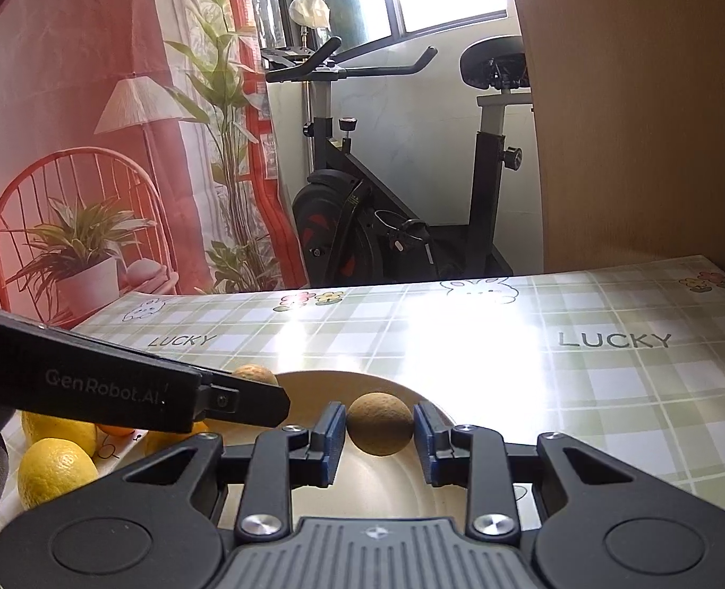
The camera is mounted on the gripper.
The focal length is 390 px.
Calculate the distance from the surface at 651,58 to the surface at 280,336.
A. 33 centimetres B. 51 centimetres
B
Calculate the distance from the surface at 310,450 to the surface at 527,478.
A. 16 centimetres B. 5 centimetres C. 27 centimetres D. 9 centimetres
B
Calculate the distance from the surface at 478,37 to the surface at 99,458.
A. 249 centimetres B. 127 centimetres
B
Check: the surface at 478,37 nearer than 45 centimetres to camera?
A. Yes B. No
B
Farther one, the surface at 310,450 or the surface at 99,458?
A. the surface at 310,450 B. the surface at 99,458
B
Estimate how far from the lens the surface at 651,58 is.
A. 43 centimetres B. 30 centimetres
B
